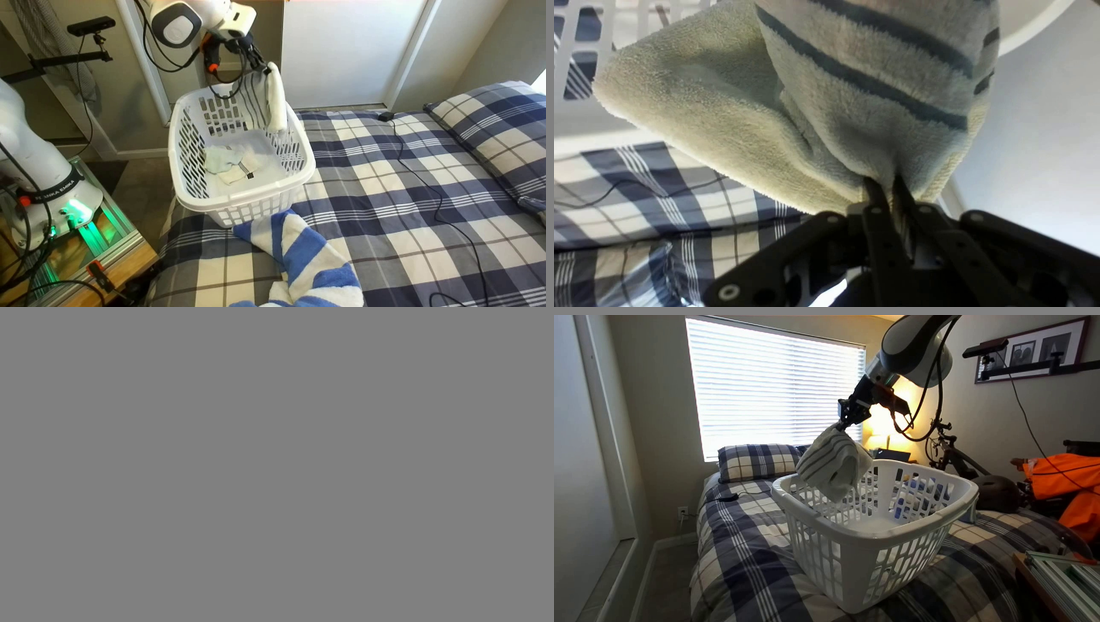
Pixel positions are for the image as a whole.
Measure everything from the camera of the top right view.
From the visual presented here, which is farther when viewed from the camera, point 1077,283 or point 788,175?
point 788,175

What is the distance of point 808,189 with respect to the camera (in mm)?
165

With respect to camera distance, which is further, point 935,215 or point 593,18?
point 593,18

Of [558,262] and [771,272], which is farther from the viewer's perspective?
[558,262]

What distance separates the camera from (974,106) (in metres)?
0.16

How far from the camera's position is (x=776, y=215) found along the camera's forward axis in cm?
112.6

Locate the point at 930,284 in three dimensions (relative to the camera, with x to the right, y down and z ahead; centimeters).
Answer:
(2.9, 3.7, 8.8)

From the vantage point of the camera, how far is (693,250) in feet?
3.48

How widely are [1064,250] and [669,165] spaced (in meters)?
0.80

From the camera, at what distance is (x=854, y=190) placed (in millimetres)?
158

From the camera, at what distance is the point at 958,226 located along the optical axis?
0.12 meters

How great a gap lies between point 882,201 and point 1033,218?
1.11 meters

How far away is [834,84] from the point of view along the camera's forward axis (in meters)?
0.15

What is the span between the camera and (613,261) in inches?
38.31

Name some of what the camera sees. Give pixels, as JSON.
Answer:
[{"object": "towel", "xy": [852, 76]}]

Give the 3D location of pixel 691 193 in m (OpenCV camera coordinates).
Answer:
(-0.383, 0.109, 0.877)

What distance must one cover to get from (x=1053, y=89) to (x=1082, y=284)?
3.009 feet

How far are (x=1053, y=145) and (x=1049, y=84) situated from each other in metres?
0.17
